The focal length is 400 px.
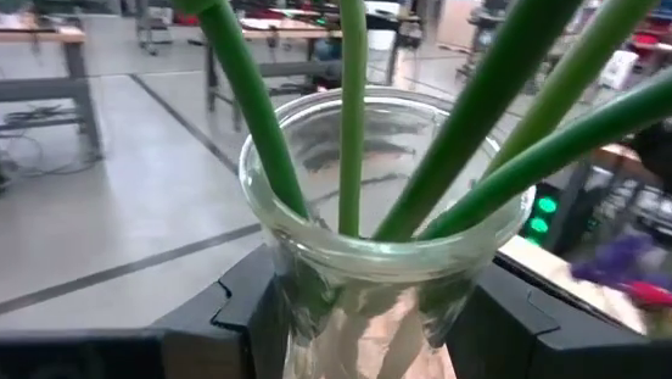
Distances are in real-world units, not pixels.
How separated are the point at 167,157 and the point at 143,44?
3.48 m

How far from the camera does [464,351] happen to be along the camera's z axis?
0.09 metres

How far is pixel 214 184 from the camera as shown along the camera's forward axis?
2643mm

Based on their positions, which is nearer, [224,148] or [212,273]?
[212,273]

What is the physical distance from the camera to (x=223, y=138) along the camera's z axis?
10.923 ft

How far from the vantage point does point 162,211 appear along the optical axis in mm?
2301

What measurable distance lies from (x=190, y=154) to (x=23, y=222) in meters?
1.18

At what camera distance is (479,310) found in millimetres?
78

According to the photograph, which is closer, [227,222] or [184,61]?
[227,222]

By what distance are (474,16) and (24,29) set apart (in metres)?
4.41

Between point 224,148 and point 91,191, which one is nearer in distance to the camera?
point 91,191

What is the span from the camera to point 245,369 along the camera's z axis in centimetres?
6.3

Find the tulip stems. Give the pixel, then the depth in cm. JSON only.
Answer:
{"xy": [352, 99], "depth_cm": 7.1}

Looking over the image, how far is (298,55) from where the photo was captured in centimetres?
393.4

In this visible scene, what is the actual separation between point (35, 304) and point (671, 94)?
2.08 meters

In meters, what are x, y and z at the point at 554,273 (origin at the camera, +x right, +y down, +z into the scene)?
(0.384, 0.148, 0.693)

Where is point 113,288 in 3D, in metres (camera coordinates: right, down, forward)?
(-0.990, 0.439, 1.736)

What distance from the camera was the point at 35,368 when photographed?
34 millimetres
